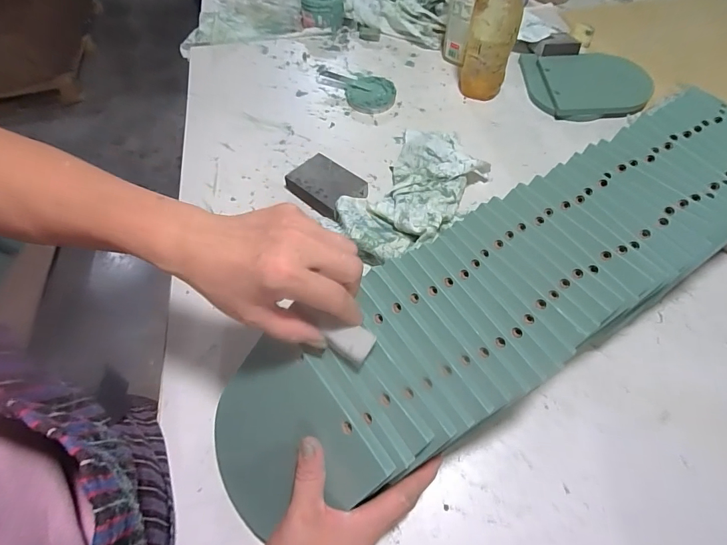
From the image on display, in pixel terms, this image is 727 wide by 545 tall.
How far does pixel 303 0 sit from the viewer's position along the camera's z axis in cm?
78.6

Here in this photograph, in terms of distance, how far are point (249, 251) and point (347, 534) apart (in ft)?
0.687

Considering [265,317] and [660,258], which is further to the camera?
[660,258]

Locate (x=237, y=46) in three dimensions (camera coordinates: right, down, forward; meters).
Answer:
(-0.250, -0.447, 0.770)

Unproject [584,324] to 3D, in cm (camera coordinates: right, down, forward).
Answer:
(18.0, 4.2, 31.9)

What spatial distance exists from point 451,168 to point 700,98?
290 millimetres

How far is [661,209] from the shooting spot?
1.213 feet

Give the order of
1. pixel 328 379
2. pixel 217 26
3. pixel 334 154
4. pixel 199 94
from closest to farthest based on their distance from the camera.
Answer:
pixel 328 379
pixel 334 154
pixel 199 94
pixel 217 26

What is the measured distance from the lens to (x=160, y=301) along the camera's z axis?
1801 mm

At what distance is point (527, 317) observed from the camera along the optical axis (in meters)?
0.329

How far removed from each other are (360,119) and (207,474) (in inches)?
21.66

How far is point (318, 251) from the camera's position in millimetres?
270

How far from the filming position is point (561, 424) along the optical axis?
41.3cm

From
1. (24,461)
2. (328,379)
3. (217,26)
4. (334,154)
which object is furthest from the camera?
(217,26)

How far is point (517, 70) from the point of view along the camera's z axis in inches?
28.37

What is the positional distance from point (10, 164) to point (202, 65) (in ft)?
1.872

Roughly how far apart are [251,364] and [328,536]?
143 millimetres

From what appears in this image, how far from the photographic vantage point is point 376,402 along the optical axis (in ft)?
0.992

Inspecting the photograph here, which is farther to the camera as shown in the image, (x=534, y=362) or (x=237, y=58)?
(x=237, y=58)

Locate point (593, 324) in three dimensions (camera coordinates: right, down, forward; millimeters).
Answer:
(188, 42, 320)

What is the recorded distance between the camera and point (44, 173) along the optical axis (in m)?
0.287

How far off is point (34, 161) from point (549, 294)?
1.357 ft
